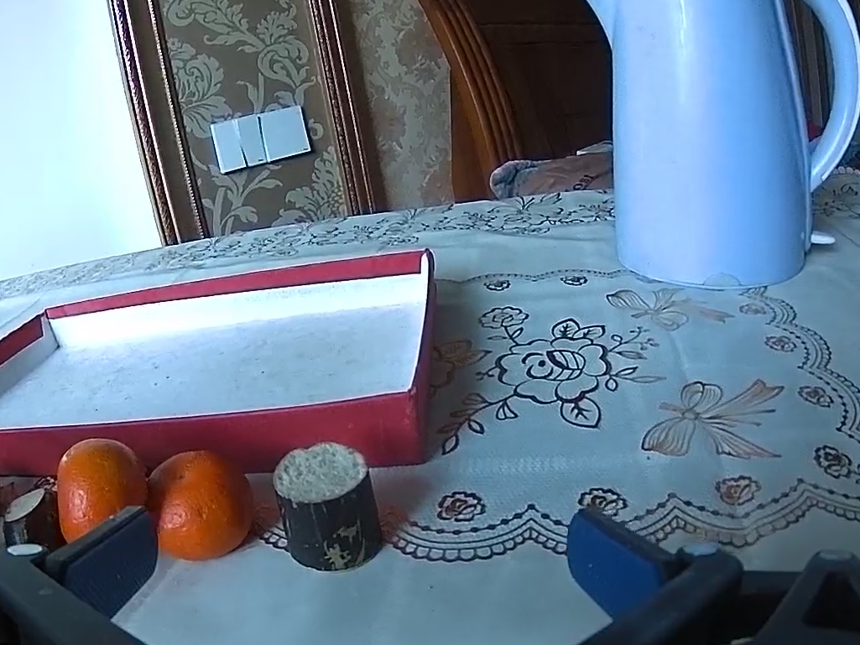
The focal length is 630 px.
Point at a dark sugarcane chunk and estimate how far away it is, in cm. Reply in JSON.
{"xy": [330, 509], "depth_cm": 17.0}
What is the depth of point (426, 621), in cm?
15.7
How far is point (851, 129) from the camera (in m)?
0.275
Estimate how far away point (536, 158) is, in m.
1.073
